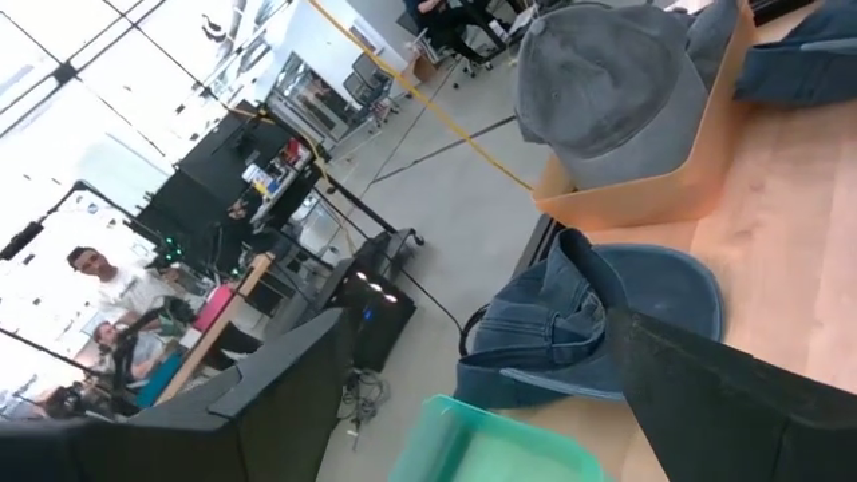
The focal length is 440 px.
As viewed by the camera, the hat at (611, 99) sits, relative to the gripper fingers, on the right.
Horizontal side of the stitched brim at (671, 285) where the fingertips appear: left
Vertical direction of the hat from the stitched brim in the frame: up
